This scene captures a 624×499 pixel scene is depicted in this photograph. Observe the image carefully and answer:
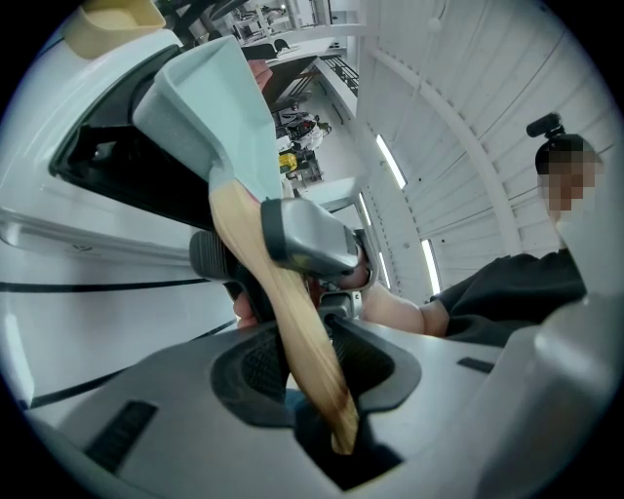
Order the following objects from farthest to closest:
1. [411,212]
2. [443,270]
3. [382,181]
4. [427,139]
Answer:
[382,181] → [411,212] → [443,270] → [427,139]

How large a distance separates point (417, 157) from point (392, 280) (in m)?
3.96

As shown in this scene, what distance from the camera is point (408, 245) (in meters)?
3.35

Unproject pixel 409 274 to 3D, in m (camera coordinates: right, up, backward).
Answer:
(2.664, -0.691, -3.582)

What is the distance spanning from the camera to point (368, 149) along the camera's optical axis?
375.5 centimetres

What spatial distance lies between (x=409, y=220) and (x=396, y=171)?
1.31 meters

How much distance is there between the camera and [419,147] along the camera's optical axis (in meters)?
1.87

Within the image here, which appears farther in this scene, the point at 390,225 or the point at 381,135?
the point at 390,225

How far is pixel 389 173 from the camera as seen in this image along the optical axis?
126.28 inches

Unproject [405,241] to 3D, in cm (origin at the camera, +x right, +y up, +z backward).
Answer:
(241.1, 21.0, -347.6)

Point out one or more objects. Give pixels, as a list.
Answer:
- pan [219, 107]
- handle [293, 332]

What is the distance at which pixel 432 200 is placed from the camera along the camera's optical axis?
205.9 centimetres

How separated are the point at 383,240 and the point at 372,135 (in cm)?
333.8

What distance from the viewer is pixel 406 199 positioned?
2.88m

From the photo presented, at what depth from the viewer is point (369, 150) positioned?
147.42 inches

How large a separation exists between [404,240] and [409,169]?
182.8cm

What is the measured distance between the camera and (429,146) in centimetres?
164.8
